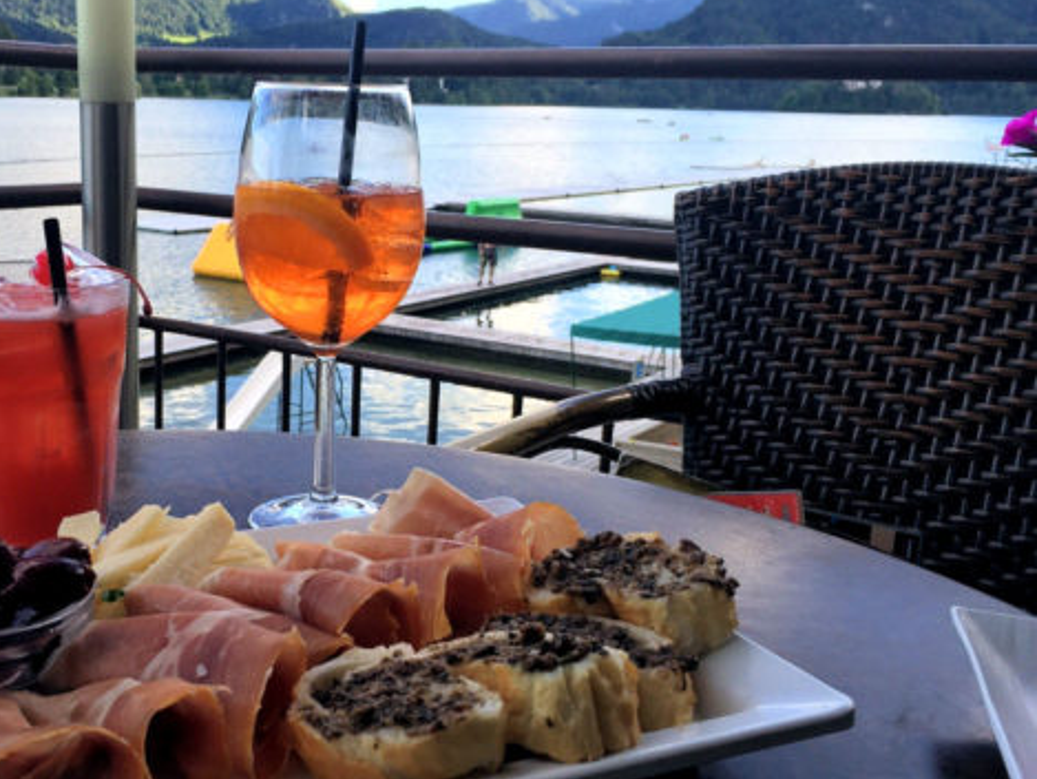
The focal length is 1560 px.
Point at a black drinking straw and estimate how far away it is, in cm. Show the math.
Location: (346, 175)
Opposite edges: (332, 341), (359, 21)
Size in pixels = √((359 − 332)² + (341 − 21)²) = 321 px
True size ≈ 16.3 cm
Depth = focal length × true size / size in pixels = 1560 × 16.3 / 321 = 79.2 cm
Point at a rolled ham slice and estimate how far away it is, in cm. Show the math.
Location: (200, 660)
Opposite edges: (80, 634), (290, 700)
Size in pixels = √((290 − 80)² + (700 − 634)²) = 220 px
True size ≈ 7.5 cm
Depth = focal length × true size / size in pixels = 1560 × 7.5 / 220 = 53.2 cm
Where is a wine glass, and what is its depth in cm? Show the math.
Location: (328, 237)
Opposite edges: (315, 521), (332, 87)
Size in pixels = √((332 − 315)² + (521 − 87)²) = 434 px
True size ≈ 21.6 cm
Depth = focal length × true size / size in pixels = 1560 × 21.6 / 434 = 77.6 cm
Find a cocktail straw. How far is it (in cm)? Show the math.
Location: (67, 328)
Opposite edges: (49, 220), (89, 454)
Size in pixels = √((89 − 49)² + (454 − 220)²) = 237 px
True size ≈ 10.4 cm
Depth = focal length × true size / size in pixels = 1560 × 10.4 / 237 = 68.5 cm
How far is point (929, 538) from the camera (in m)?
1.002
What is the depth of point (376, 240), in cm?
78.4
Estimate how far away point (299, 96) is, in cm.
76.6
